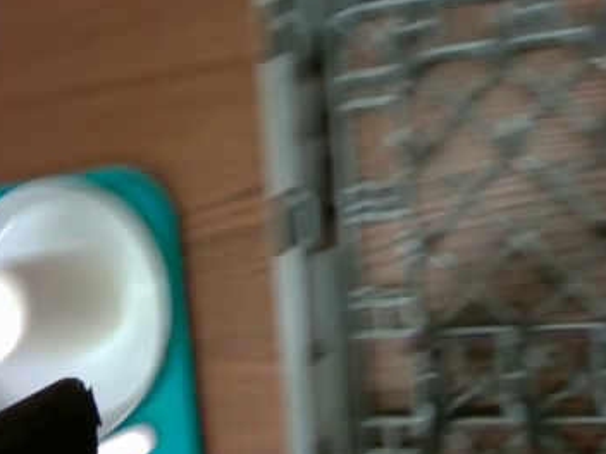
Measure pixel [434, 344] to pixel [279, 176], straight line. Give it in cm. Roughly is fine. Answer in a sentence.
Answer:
Pixel [434, 344] and pixel [279, 176] sit about 14 cm from each other.
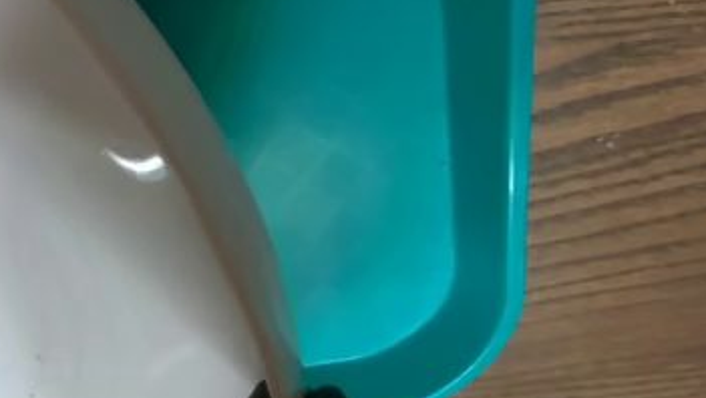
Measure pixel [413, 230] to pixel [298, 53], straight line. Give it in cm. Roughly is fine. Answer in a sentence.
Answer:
Pixel [413, 230] and pixel [298, 53] sit about 6 cm from each other.
